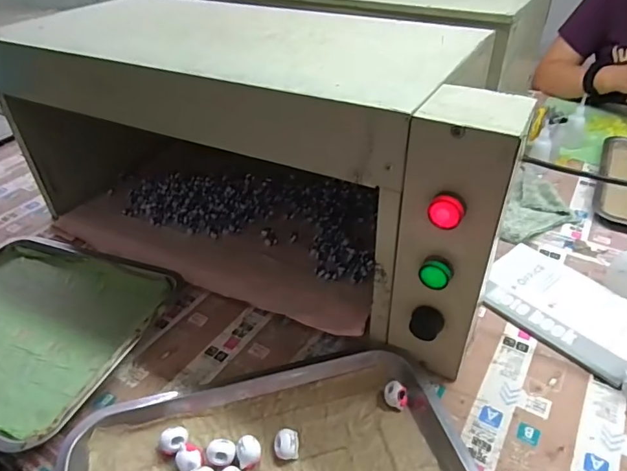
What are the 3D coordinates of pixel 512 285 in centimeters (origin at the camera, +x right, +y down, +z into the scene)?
(25.3, 6.3, 57.8)

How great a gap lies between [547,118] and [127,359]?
0.734 meters

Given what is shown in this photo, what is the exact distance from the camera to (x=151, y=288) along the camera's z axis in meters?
0.581

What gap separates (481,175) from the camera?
0.344 metres

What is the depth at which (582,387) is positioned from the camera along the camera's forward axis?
1.540ft

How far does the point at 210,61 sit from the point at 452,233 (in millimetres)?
292

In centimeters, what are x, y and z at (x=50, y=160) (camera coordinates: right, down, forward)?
(-38.7, -10.9, 69.4)

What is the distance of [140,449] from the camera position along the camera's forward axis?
423 millimetres

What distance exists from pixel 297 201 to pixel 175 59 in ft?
0.997

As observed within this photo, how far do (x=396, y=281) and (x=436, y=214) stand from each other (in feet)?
0.337

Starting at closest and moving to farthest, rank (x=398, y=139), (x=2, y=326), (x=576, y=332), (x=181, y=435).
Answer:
(x=398, y=139)
(x=181, y=435)
(x=576, y=332)
(x=2, y=326)

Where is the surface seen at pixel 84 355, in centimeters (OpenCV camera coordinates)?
(-25.3, 13.3, 51.5)

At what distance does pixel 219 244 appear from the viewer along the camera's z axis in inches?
26.09

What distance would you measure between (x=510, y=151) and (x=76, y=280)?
21.82 inches

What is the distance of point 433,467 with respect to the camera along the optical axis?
1.328 feet

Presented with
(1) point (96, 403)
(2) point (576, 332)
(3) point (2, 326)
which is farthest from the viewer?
(3) point (2, 326)

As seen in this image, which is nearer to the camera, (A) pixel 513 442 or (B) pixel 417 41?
(A) pixel 513 442

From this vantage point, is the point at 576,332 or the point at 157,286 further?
the point at 157,286

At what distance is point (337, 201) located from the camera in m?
0.713

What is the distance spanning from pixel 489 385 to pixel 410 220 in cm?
21.1

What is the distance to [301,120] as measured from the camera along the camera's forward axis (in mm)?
415

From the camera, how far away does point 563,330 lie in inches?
20.46

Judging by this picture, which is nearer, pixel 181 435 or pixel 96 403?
pixel 181 435
